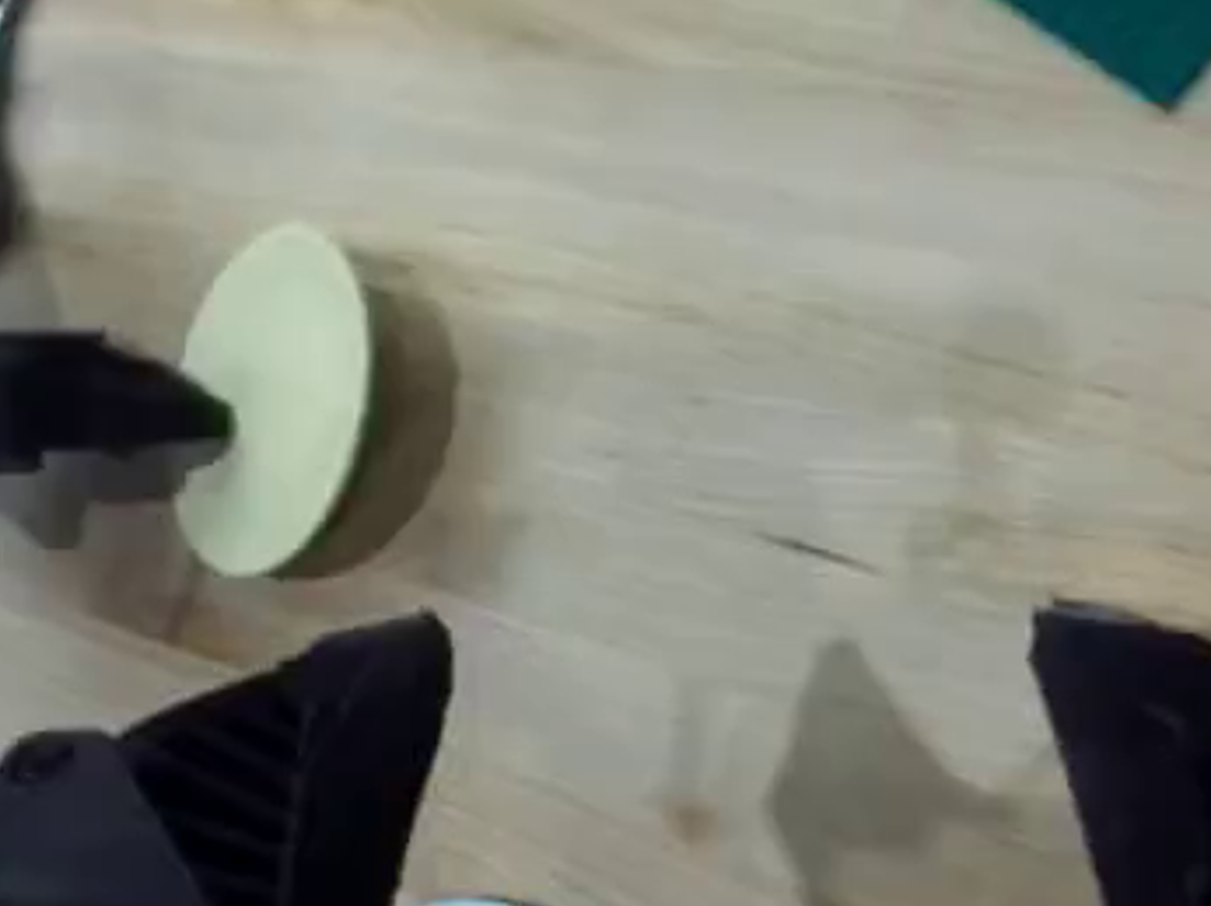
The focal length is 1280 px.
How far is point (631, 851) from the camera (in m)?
0.373
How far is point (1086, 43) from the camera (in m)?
0.362
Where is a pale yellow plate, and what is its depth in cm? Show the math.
Pixel: (278, 358)
Endpoints: (267, 570), (285, 228)
Size in the image = √((285 - 267)² + (570 - 228)²) = 342 px
Real size ≈ 11.3 cm
Depth = focal length × real size / size in the image = 1280 × 11.3 / 342 = 42.3 cm
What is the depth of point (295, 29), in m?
0.461
